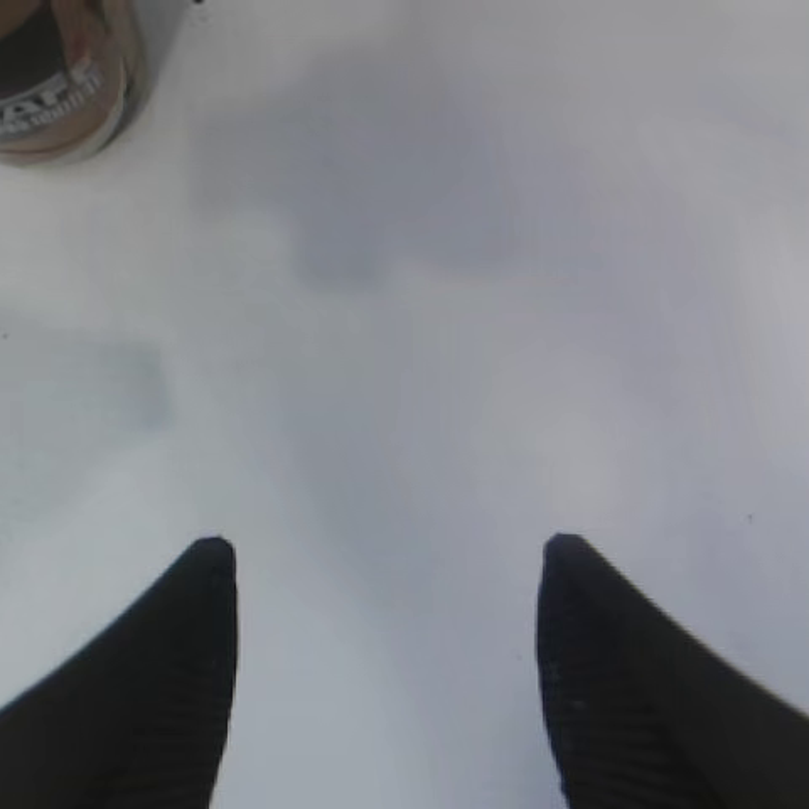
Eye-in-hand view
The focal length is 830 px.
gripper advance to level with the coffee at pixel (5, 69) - 5.8 cm
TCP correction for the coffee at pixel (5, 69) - left by 6.9 cm; up by 7.0 cm
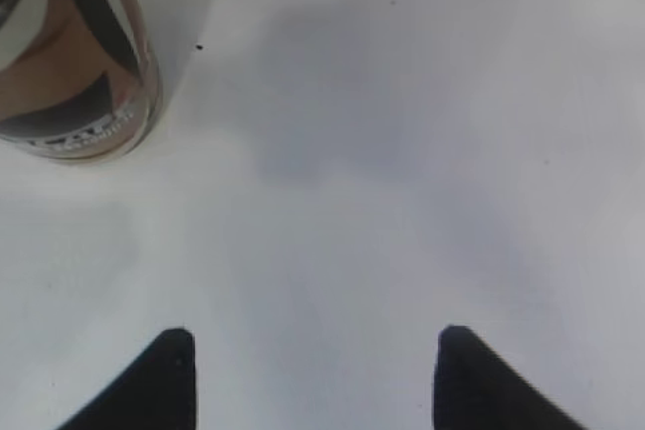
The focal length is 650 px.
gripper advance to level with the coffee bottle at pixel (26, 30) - 3.5 cm
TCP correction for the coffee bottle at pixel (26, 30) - left by 5.8 cm; up by 5.7 cm
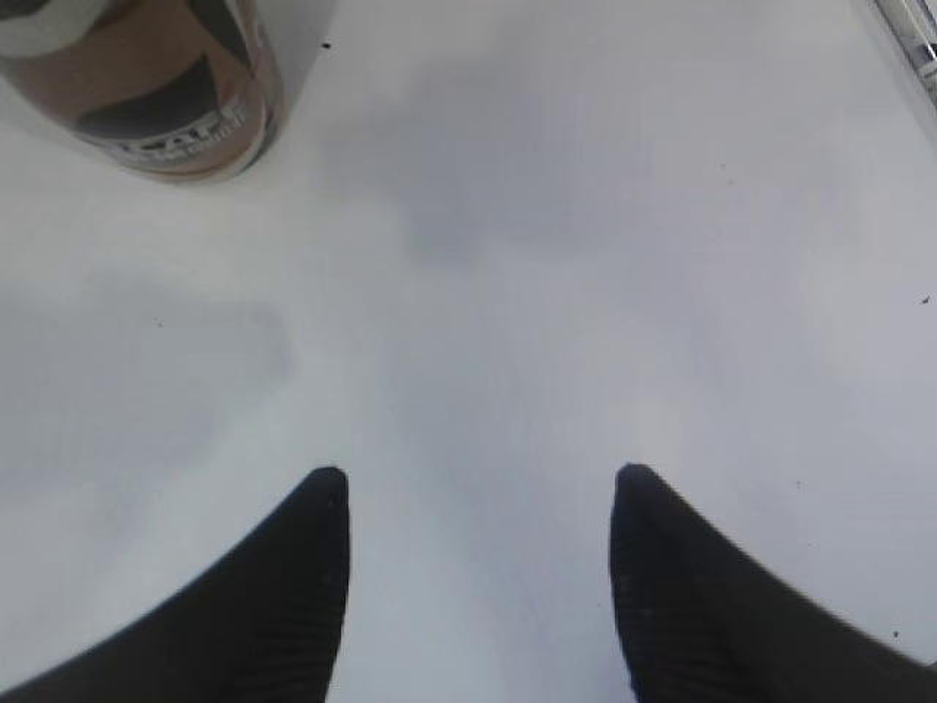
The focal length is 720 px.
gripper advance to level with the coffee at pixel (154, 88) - 5.4 cm
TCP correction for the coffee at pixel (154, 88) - left by 6.6 cm; up by 6.5 cm
